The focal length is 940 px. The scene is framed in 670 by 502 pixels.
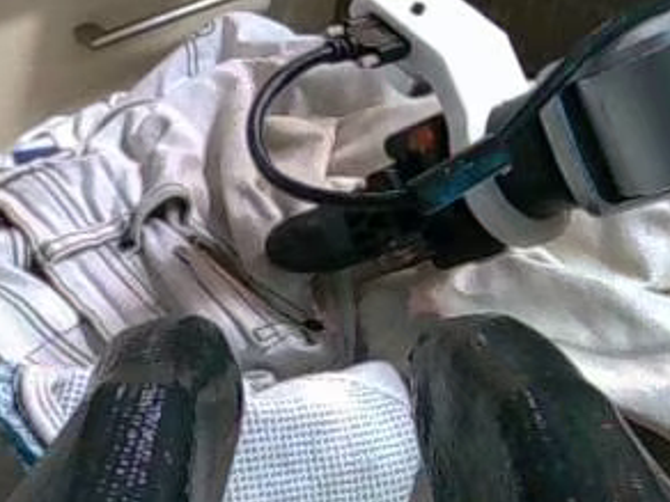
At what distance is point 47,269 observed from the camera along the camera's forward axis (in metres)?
0.36

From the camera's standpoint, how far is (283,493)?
25.4cm

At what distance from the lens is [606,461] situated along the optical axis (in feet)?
0.23

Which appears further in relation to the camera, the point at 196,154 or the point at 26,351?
the point at 196,154

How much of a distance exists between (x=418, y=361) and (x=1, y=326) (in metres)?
0.25

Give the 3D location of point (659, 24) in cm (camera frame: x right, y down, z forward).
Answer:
(9.4, -6.6, 28.0)

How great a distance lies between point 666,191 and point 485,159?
0.06 meters

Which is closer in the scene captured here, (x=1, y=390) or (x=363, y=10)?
(x=1, y=390)

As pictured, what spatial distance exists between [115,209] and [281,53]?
192 millimetres

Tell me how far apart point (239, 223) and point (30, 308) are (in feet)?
0.32

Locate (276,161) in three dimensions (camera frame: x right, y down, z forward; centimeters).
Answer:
(-2.7, -4.1, 42.9)

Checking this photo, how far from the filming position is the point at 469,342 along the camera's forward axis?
0.09 m

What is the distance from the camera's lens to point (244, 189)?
0.40 metres

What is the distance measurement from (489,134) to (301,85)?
8.35 inches

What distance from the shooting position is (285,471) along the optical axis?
25.7 centimetres

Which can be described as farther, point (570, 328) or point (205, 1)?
point (205, 1)

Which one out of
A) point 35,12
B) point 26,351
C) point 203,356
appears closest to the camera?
point 203,356

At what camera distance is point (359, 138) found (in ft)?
1.46

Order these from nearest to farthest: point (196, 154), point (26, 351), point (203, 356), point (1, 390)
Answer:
point (203, 356) → point (1, 390) → point (26, 351) → point (196, 154)

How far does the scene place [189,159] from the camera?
16.90 inches

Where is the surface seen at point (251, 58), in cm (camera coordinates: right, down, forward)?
(-5.0, -11.4, 55.3)

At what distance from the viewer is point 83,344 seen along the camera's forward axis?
1.100 ft
